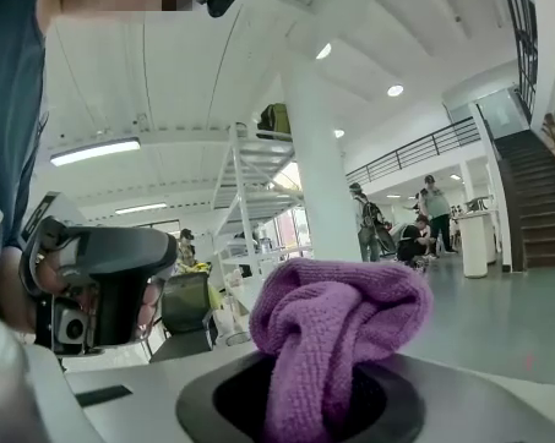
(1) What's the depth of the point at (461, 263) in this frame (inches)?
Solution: 75.7
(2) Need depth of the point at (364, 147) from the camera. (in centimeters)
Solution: 696.4
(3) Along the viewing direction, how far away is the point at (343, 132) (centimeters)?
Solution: 684.4
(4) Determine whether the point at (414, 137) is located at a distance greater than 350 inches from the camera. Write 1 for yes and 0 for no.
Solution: 0
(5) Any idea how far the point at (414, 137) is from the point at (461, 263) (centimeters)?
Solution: 508.9
